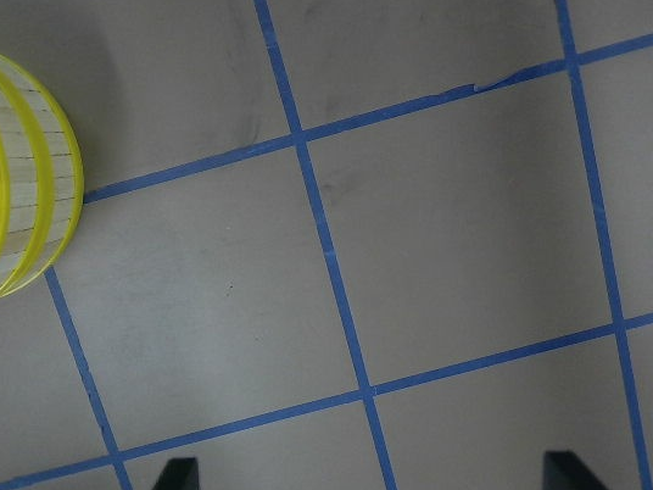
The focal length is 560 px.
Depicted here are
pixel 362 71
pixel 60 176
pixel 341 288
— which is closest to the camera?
pixel 60 176

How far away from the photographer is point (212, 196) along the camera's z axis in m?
0.486

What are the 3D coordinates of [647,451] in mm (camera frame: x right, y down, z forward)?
(305, 196, 527)

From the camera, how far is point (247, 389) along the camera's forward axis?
0.516 metres

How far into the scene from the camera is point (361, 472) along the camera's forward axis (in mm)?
530

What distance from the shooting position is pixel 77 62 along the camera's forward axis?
0.468 m

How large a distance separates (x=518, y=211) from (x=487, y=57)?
0.132 meters

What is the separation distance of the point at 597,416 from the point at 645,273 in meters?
0.140

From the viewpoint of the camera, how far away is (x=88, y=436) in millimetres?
524

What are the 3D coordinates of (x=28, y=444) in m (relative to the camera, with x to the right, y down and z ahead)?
(-0.280, 0.187, 0.525)

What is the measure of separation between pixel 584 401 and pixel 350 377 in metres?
0.219

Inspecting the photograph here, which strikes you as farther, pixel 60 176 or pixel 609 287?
pixel 609 287

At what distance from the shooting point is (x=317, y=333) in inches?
19.96

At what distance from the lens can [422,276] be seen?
0.499 m

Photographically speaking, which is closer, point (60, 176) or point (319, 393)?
point (60, 176)

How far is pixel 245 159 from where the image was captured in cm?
48.1

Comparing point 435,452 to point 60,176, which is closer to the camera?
point 60,176

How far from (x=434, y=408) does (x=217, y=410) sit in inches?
7.91

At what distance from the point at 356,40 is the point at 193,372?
0.323m

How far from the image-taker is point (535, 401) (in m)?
0.518

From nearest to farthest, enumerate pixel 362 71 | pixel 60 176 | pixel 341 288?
pixel 60 176, pixel 362 71, pixel 341 288

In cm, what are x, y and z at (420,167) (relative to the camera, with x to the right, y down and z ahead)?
(8.1, -6.6, 48.3)

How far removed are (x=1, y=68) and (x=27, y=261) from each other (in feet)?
0.469
